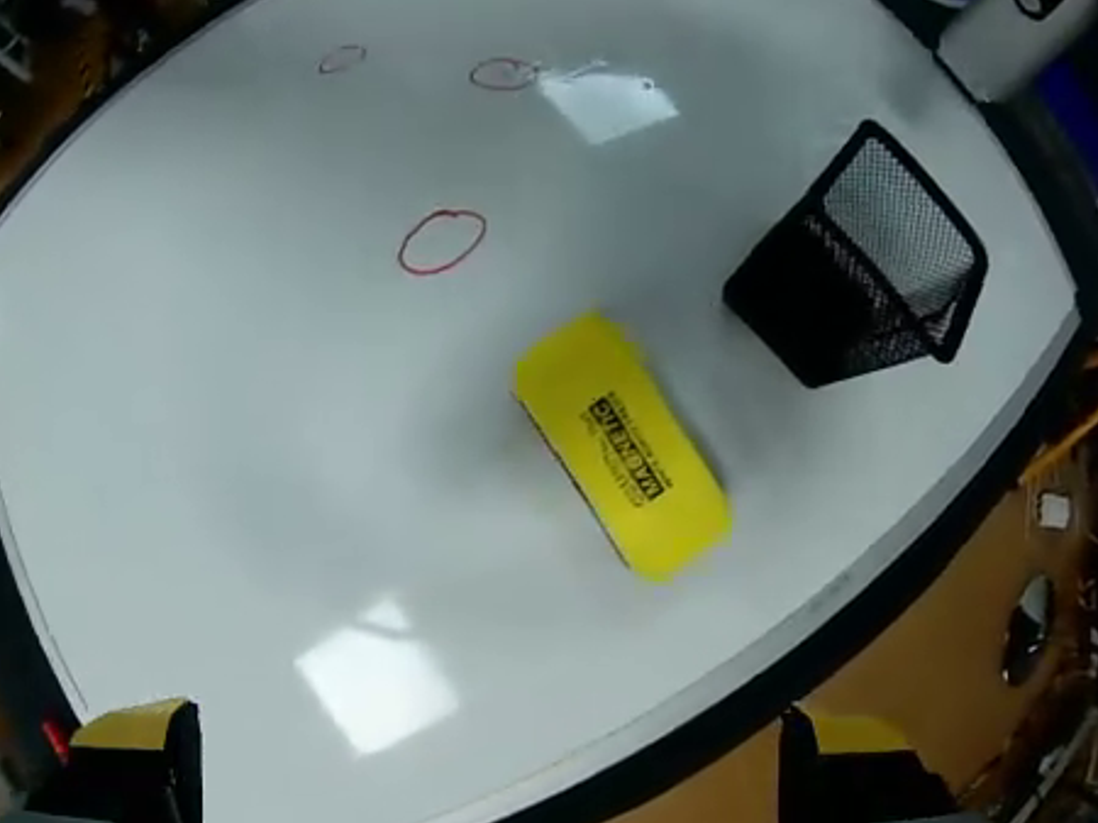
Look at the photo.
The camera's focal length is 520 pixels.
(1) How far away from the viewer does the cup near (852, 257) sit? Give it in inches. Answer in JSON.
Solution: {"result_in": 5.0}
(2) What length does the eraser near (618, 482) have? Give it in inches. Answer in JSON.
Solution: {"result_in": 4.4}
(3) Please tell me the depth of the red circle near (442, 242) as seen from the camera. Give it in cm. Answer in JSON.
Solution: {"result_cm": 23.0}
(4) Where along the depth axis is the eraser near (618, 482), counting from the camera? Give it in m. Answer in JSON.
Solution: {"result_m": 0.202}
